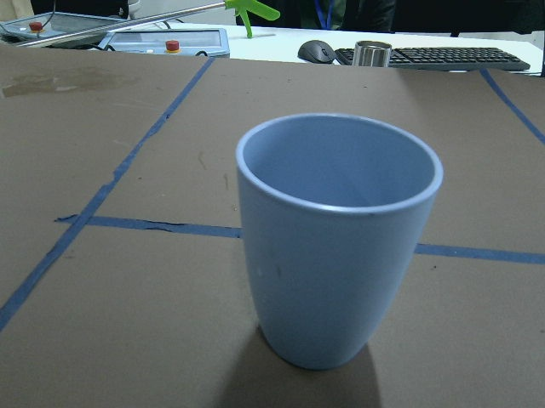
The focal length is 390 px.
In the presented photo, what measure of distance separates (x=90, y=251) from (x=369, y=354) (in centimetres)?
18.4

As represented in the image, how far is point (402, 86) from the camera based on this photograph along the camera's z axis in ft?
1.740

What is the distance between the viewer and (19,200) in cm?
30.0

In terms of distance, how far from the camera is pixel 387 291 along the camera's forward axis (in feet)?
0.524

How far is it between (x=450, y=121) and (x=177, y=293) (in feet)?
1.179

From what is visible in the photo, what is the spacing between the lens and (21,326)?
0.688 ft

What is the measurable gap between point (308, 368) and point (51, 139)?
33.1 centimetres

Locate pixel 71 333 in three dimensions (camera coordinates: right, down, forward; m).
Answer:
(-0.107, 0.069, 0.207)

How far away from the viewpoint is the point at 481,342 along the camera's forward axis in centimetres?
21.1

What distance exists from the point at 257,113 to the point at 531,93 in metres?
0.374

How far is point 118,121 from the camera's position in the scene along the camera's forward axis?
0.418 m

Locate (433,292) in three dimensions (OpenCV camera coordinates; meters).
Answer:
(0.097, 0.055, 0.238)

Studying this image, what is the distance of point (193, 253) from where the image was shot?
0.259m

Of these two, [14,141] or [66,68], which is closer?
[14,141]

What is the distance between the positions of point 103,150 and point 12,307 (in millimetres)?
183

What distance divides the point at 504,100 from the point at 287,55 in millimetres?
594

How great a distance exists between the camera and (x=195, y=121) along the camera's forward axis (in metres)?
0.422

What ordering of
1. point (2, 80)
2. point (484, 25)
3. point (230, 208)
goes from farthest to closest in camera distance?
point (484, 25), point (2, 80), point (230, 208)

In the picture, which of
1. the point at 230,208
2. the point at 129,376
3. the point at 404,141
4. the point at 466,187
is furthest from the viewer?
the point at 466,187

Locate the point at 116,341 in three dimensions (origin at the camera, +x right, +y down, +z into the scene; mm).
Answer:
(-82, 72, 204)

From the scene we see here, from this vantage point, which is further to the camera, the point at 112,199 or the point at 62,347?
the point at 112,199

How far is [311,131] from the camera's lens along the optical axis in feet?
0.603

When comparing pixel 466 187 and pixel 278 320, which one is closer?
pixel 278 320
